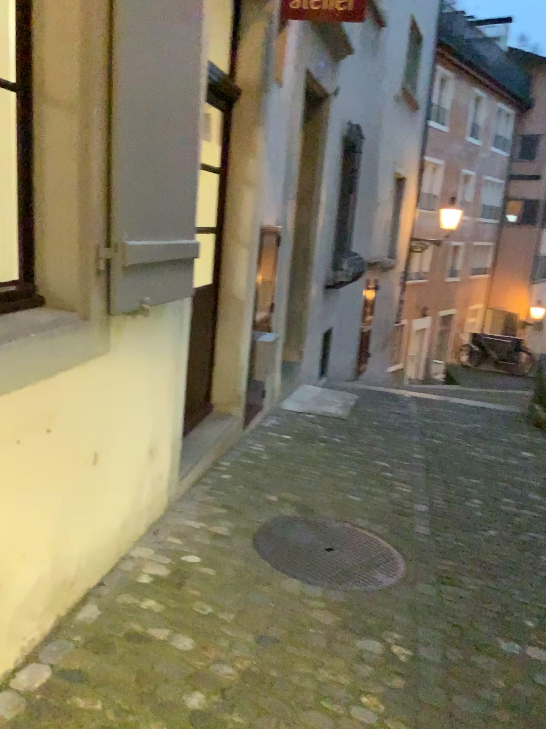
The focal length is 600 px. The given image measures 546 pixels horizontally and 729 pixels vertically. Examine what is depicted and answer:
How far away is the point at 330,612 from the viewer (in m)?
2.27

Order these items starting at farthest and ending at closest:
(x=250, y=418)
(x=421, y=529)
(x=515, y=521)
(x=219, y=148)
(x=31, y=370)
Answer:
(x=250, y=418)
(x=219, y=148)
(x=515, y=521)
(x=421, y=529)
(x=31, y=370)

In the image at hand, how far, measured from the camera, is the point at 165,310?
2688 millimetres

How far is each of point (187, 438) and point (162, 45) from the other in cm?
234

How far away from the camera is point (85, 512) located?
6.96ft

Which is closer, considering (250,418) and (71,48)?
(71,48)

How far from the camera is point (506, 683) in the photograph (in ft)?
6.53

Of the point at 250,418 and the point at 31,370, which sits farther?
the point at 250,418

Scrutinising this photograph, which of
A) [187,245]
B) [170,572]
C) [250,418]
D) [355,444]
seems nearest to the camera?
[187,245]

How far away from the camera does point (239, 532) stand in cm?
287

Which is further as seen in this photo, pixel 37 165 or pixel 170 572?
pixel 170 572

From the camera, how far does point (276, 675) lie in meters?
1.87

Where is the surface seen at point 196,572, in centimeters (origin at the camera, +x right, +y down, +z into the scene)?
(-31, 87, 242)

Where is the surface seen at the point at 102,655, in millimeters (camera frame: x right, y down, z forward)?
(-528, 928, 1872)

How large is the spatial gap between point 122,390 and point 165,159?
0.85 metres

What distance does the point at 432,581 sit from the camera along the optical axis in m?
2.64

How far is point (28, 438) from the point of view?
1717 millimetres

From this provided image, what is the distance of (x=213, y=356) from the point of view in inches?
164

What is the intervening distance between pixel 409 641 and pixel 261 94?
3.18 meters

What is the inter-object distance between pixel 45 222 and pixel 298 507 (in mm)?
2040

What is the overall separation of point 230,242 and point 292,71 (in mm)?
1400

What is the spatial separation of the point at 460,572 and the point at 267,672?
4.07 ft

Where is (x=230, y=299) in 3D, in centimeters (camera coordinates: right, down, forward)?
(-28, -39, 406)
